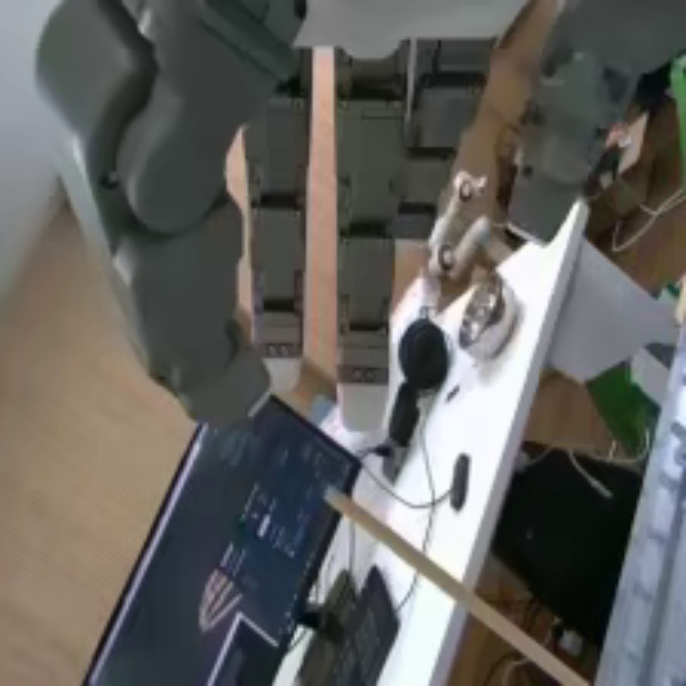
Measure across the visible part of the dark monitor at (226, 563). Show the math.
Actual size ≈ 31.3 cm
Edge pixels: (153, 530), (304, 598)
Apparent size = √((304 - 153)² + (598 - 530)²) = 166 px
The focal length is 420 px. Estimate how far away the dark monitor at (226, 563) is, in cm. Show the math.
Depth = focal length · actual size / apparent size = 420 · 31.3 / 166 = 79.2 cm
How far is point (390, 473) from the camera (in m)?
0.90
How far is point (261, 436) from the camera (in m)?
0.84
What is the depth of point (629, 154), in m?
1.70
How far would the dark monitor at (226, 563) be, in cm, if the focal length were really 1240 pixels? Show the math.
Depth = focal length · actual size / apparent size = 1240 · 31.3 / 166 = 233.8 cm
